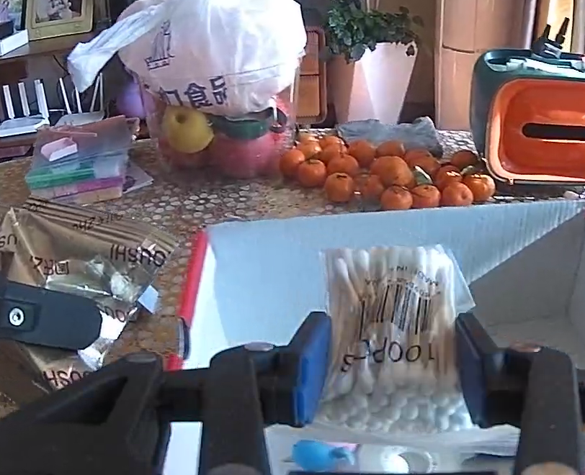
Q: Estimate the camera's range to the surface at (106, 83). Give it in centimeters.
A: I'd estimate 194.5 cm.
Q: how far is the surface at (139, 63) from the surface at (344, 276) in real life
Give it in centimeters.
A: They're about 51.7 cm apart.
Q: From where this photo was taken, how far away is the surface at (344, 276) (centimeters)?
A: 15.5 cm, roughly.
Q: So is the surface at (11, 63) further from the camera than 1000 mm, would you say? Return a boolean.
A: true
